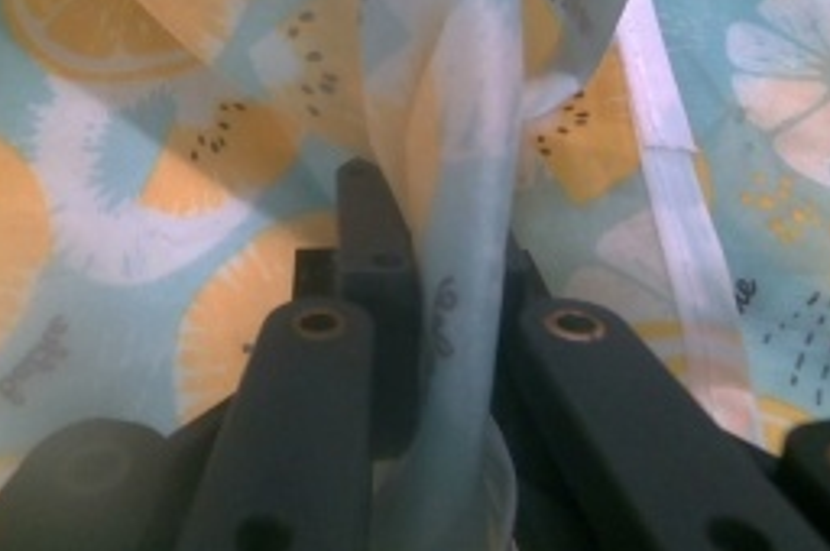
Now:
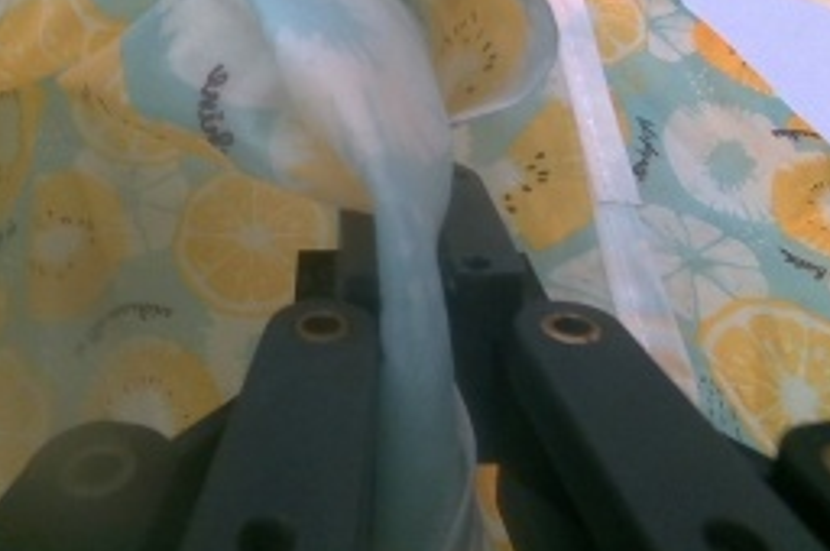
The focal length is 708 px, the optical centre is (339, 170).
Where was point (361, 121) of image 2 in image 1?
moved
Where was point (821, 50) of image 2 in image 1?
out of view
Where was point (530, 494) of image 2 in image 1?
on the gripper
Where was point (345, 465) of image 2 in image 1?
on the gripper
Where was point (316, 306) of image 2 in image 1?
on the gripper
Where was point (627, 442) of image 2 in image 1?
on the gripper
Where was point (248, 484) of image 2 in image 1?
on the gripper
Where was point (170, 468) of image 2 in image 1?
on the gripper
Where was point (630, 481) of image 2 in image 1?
on the gripper
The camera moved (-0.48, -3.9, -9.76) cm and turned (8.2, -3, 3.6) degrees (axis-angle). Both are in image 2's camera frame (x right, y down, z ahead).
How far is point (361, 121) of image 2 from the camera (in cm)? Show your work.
Same point in image 1: it moved, so can't triangulate
Depth ~ 9.1 cm
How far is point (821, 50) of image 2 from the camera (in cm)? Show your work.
Same point in image 1: out of view, so can't triangulate
Depth ~ 26.8 cm
